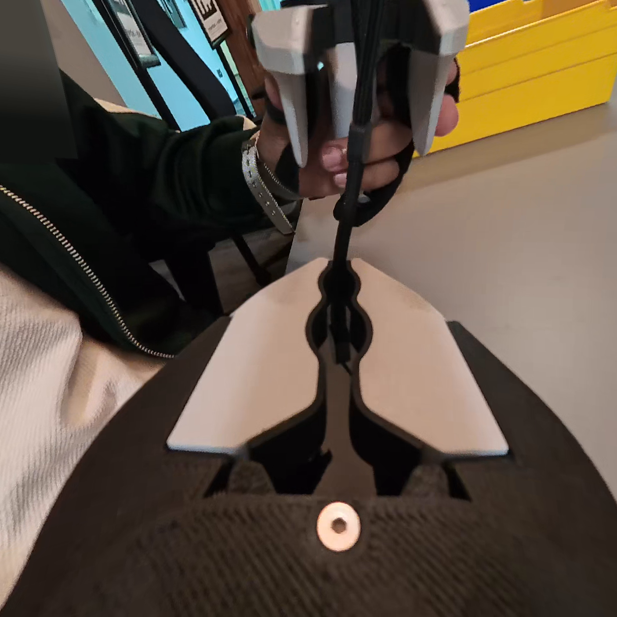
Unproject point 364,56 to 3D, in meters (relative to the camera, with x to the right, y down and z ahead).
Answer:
(0.016, -0.069, 0.090)

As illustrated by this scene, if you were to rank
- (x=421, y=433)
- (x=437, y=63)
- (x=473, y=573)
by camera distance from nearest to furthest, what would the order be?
(x=473, y=573) < (x=421, y=433) < (x=437, y=63)

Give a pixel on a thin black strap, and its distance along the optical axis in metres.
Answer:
(368, 52), 0.090 metres

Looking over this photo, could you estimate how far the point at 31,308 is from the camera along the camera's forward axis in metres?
0.238

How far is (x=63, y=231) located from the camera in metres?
0.263

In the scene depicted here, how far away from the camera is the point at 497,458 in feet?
0.207

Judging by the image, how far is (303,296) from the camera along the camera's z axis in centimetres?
10.6

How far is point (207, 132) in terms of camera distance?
1.102 feet

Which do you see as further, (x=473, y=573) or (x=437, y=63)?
(x=437, y=63)

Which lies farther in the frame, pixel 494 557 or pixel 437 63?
pixel 437 63

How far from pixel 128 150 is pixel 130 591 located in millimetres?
372

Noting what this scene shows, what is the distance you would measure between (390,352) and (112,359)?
0.772 ft

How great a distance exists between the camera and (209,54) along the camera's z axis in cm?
483.3

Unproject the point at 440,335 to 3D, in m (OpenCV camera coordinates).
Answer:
(0.035, 0.007, 0.090)

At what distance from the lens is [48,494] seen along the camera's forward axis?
21.0 centimetres

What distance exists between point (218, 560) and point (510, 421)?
5.6 centimetres

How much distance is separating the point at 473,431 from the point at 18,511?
23.1 cm

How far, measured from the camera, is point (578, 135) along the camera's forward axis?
1.060ft
